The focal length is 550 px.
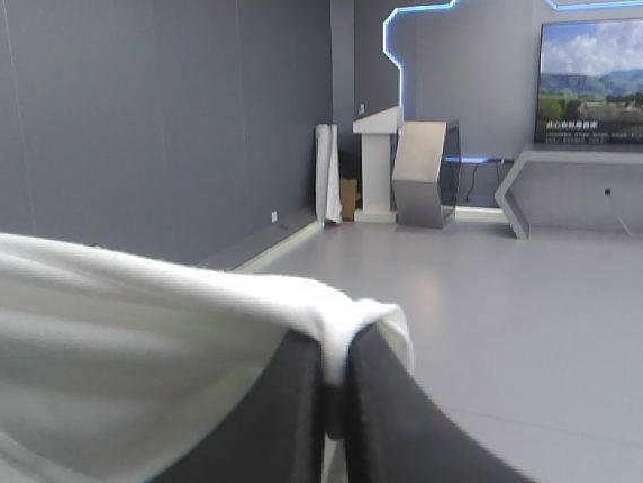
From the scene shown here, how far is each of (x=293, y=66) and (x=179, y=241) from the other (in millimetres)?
2212

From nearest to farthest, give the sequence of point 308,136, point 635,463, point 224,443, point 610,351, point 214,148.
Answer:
point 224,443, point 635,463, point 610,351, point 214,148, point 308,136

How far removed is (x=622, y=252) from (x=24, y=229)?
14.242 ft

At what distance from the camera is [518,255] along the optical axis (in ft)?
15.002

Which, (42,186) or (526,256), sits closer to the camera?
(42,186)

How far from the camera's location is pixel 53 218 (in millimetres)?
2851

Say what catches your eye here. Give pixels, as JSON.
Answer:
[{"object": "T-shirt", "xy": [112, 347]}]

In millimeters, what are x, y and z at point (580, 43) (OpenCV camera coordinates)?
(2440, -1865, 5160)

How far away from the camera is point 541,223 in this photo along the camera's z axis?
542.8 cm

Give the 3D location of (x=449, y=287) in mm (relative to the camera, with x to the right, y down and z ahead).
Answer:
(874, 314, 3834)

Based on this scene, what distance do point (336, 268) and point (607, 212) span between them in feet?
8.953

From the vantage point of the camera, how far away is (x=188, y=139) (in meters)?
3.806

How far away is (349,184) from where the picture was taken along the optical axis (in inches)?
235.07

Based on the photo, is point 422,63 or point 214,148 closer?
point 214,148

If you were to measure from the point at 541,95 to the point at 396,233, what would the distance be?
199.3cm

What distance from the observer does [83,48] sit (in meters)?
2.905

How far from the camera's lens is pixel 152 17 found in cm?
335.5

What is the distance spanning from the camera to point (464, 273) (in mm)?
4146
